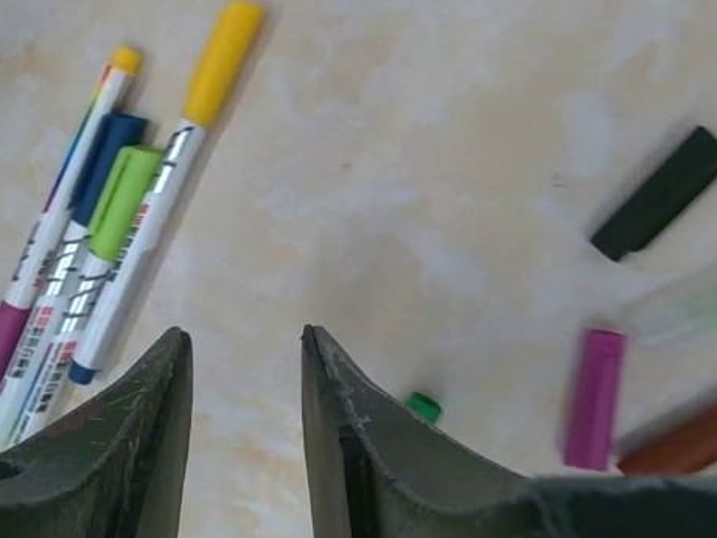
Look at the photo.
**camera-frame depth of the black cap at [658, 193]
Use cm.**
19.6

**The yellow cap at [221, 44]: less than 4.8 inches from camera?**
No.

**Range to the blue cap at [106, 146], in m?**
0.217

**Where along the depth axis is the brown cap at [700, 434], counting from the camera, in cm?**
20.0

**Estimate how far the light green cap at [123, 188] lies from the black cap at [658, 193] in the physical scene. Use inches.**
6.3

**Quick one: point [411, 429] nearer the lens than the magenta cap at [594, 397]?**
Yes.

